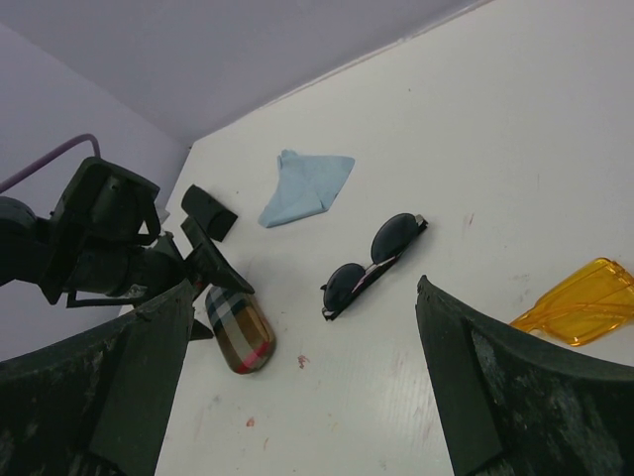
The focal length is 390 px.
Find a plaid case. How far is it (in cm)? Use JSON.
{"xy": [245, 336], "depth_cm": 44.9}
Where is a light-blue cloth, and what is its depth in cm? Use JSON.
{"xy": [311, 182], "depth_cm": 55.2}
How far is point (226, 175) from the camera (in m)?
0.755
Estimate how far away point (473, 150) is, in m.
0.400
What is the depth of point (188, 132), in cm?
94.1
